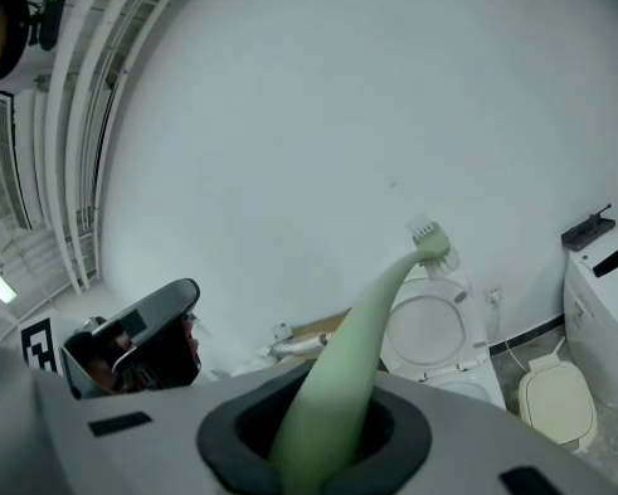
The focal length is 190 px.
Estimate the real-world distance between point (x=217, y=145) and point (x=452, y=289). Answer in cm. roughly 103.4 centimetres
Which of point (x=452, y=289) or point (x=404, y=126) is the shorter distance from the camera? point (x=452, y=289)
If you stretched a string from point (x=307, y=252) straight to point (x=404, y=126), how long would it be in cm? roughly 59.0 centimetres
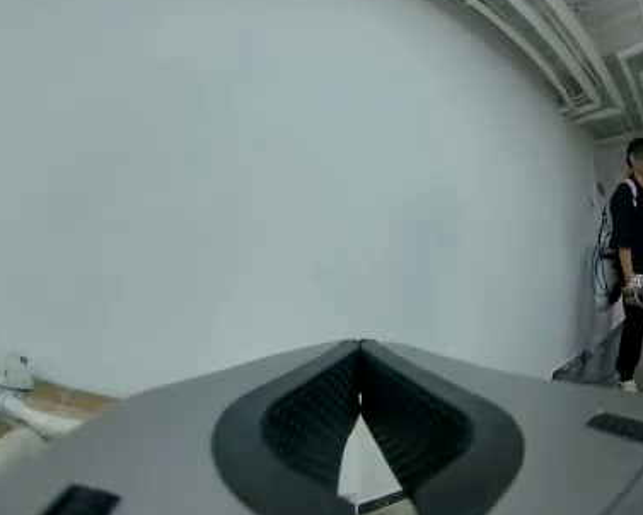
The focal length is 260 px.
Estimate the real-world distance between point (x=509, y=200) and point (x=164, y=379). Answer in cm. roughly 158.8 centimetres
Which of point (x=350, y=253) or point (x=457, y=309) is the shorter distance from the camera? point (x=350, y=253)
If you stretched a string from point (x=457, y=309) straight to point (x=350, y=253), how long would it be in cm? roughly 55.1 centimetres
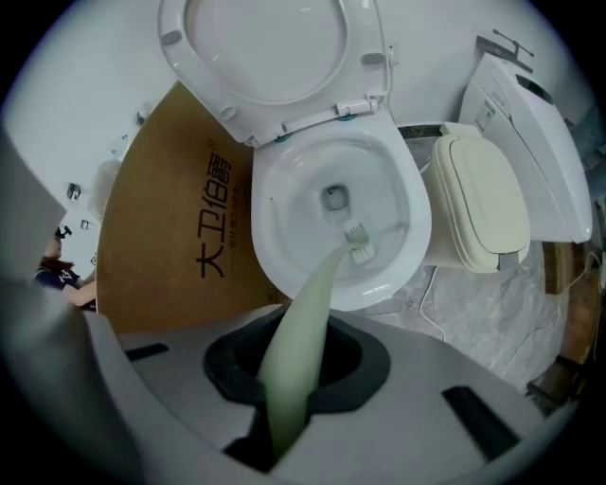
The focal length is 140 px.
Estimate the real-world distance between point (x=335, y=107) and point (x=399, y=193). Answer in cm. roughly 23.0 centimetres
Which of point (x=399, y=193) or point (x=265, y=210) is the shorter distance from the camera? point (x=399, y=193)
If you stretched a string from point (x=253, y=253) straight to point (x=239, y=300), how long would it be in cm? roughly 15.4 centimetres
